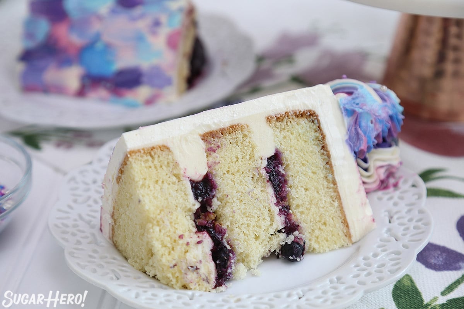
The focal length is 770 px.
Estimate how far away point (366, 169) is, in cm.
33.3
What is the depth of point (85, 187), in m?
0.340
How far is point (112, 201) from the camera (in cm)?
30.5
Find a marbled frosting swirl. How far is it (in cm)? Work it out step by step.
Location: (371, 129)
Endpoints: (359, 81), (386, 187)
Size in the image = √((386 - 359)² + (187 - 81)²) = 109 px
Real size ≈ 4.8 cm
Depth = focal length · real size / size in the image = 770 · 4.8 / 109 = 33.9 cm
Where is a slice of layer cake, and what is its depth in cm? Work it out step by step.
Location: (234, 189)
Endpoints: (100, 220), (355, 161)
Size in the image = √((355 - 100)² + (220 - 161)²) = 262 px
Real size ≈ 10.2 cm
Depth = focal length · real size / size in the image = 770 · 10.2 / 262 = 30.0 cm
